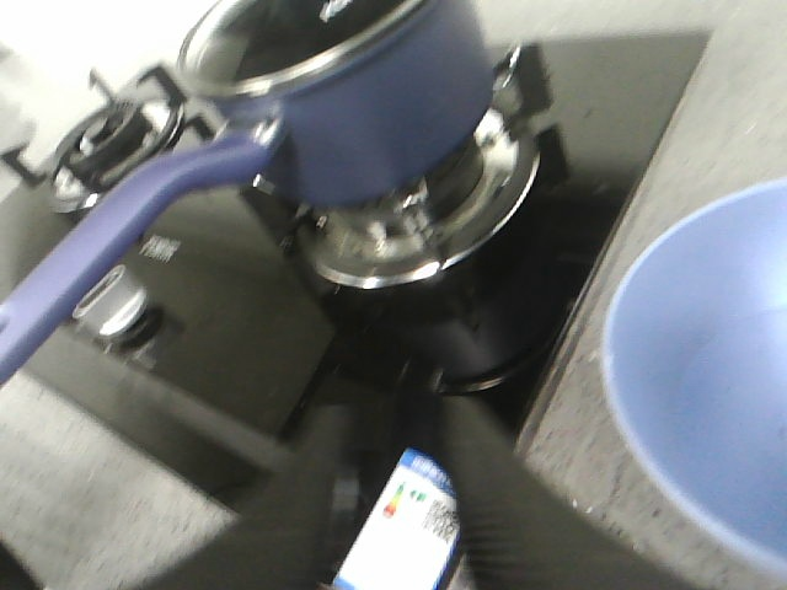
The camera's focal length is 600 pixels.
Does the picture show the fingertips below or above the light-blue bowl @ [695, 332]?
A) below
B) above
A
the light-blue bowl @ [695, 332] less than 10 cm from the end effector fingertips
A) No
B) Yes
A
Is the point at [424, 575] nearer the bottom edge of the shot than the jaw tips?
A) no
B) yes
B
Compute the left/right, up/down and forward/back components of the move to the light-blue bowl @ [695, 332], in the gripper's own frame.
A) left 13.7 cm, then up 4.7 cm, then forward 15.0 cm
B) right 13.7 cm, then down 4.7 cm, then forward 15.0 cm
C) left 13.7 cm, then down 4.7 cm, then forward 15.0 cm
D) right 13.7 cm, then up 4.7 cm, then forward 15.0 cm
B
